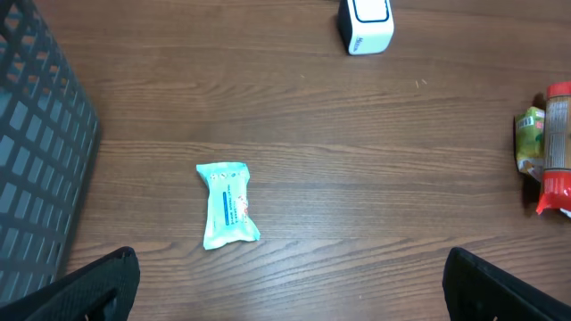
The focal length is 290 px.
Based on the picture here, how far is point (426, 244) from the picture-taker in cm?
45.7

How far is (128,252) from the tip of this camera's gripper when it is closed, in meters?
0.049

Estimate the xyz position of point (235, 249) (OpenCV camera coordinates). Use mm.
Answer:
(-75, 128, 420)

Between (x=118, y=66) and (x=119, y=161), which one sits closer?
(x=119, y=161)

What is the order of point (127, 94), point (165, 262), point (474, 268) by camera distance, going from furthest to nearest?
point (127, 94), point (165, 262), point (474, 268)

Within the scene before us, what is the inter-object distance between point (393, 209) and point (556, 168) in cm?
27.6

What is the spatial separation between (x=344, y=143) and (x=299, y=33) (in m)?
0.266

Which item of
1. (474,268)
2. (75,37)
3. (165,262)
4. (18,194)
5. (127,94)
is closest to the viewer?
(474,268)

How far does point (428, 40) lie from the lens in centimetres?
64.7

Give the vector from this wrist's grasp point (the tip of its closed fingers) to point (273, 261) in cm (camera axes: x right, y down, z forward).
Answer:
(-1.8, 11.2, 32.4)

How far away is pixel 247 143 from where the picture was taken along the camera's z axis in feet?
1.610

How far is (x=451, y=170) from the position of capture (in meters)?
0.517

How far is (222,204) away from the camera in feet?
1.342

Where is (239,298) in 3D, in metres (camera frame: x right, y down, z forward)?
(-0.064, 0.188, 0.395)

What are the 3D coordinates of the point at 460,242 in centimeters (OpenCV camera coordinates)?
(28.3, 13.1, 46.6)

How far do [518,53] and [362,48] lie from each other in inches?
15.53

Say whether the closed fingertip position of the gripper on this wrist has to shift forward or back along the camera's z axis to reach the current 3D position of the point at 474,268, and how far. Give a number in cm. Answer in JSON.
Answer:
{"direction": "back", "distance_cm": 1.9}

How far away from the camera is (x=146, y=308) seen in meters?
0.377

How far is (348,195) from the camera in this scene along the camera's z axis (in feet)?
1.557

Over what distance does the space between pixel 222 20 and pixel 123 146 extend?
32.5 cm

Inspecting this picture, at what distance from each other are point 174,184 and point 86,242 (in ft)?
0.455

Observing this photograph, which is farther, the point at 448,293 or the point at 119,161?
the point at 119,161

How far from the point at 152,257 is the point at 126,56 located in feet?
1.211

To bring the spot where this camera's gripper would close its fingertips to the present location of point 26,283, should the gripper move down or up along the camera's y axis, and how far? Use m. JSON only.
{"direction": "down", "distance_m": 0.089}

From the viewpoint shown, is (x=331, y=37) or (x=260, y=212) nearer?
(x=260, y=212)

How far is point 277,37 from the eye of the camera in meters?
0.595

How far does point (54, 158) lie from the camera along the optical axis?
1.056 ft
